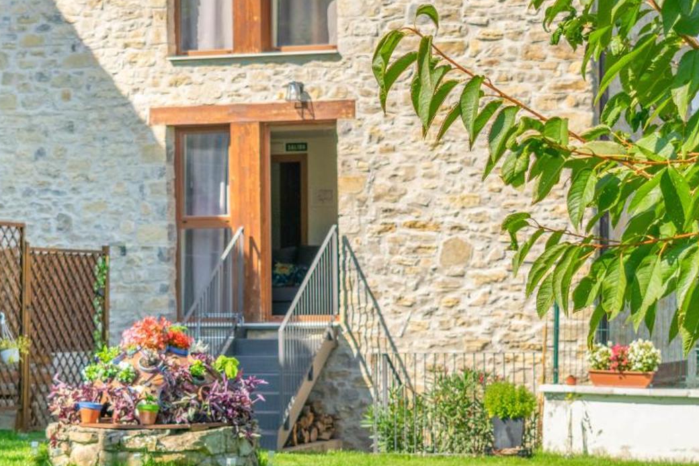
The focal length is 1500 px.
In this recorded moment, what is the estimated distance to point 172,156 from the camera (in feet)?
49.8

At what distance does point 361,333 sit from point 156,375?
5234 mm

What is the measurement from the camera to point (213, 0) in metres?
15.4

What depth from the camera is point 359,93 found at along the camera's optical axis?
14.8m

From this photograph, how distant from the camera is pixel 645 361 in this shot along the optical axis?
13331 millimetres

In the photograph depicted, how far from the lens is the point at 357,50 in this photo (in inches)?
586

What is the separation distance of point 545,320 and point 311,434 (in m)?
2.51

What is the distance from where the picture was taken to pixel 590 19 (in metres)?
3.27

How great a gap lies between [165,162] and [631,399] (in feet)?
17.1

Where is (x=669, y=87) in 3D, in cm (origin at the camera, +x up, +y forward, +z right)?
(29, 303, 64)

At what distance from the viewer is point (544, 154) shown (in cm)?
294

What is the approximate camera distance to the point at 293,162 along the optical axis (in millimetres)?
20459

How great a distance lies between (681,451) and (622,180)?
1048 cm

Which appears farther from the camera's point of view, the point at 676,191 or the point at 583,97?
the point at 583,97

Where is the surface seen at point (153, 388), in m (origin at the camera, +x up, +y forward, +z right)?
(-1.00, 9.62, -1.26)

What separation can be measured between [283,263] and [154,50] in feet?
14.5

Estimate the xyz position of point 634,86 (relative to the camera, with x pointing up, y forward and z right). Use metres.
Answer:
(0.30, 3.10, 0.58)

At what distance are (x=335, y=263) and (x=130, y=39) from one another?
3145mm

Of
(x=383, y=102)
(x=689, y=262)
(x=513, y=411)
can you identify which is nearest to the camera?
(x=689, y=262)

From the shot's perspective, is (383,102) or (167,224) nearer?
(383,102)

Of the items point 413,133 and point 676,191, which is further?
point 413,133

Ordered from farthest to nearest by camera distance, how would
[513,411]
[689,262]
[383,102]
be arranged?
1. [513,411]
2. [383,102]
3. [689,262]

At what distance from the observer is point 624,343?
48.5 ft
